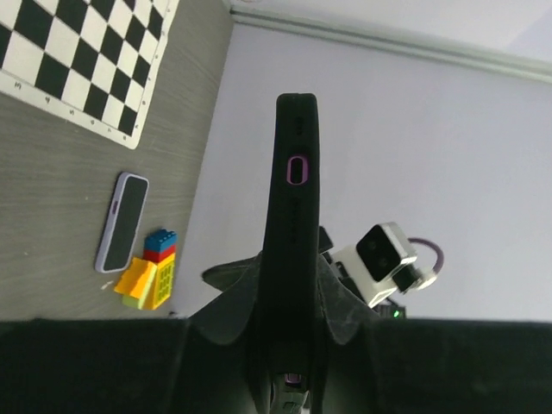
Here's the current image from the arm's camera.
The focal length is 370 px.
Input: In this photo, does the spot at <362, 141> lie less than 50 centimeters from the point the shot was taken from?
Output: no
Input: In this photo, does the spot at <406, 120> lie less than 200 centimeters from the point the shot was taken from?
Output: yes
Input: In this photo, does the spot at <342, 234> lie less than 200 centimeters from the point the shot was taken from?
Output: yes
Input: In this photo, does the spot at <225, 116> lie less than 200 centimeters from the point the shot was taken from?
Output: yes
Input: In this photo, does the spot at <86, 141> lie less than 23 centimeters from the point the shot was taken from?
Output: no
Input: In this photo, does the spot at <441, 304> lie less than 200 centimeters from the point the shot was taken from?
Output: yes
